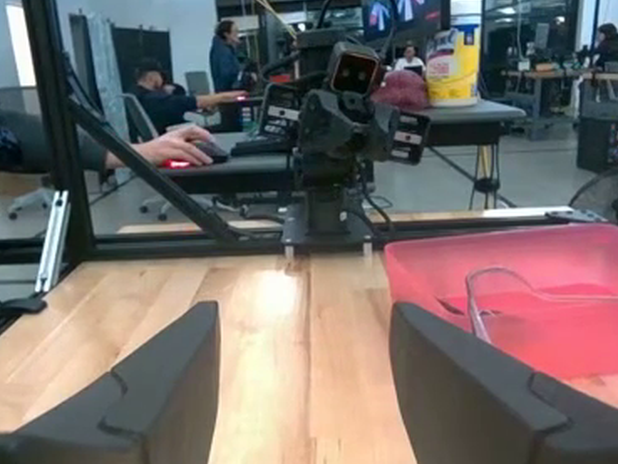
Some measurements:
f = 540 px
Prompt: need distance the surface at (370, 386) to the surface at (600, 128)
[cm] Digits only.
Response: 451.0

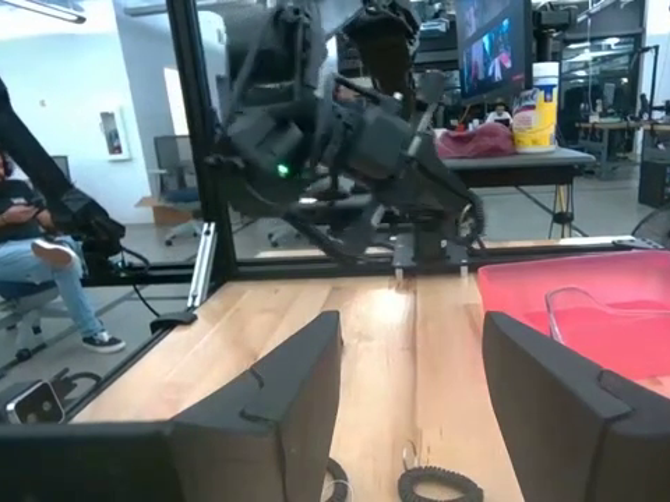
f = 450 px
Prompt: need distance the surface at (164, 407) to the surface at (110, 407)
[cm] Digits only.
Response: 5.7

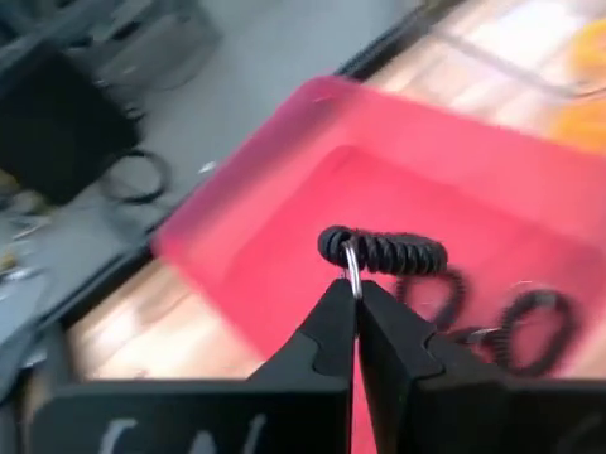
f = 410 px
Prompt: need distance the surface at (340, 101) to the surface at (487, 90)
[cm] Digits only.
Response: 13.1

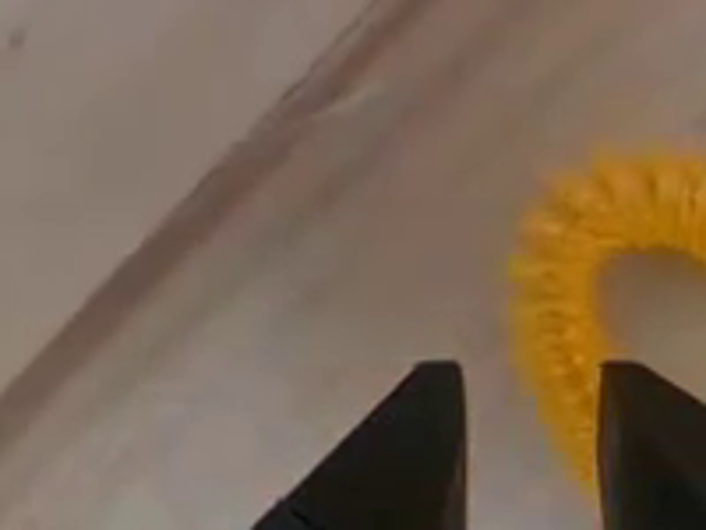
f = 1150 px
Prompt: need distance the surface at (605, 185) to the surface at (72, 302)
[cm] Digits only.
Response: 5.9

